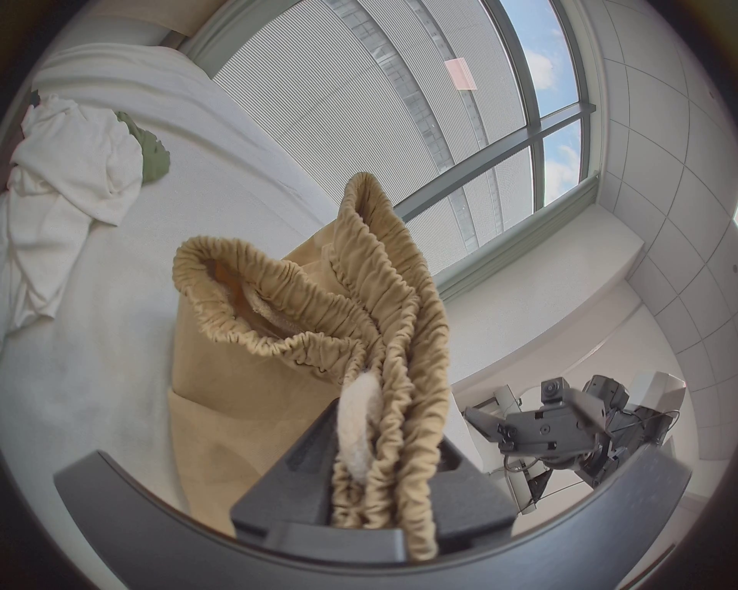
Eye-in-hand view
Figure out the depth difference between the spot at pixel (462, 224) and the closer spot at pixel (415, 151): 38.4 cm.
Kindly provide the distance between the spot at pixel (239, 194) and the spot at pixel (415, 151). 117.4 cm.
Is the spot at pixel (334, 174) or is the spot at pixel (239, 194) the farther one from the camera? The spot at pixel (334, 174).
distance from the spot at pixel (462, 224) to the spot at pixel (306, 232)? 138.9 cm.
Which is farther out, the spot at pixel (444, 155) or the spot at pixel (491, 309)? The spot at pixel (491, 309).
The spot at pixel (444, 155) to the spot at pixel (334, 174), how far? 75.2 cm.
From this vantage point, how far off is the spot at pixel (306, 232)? 48.8 cm.
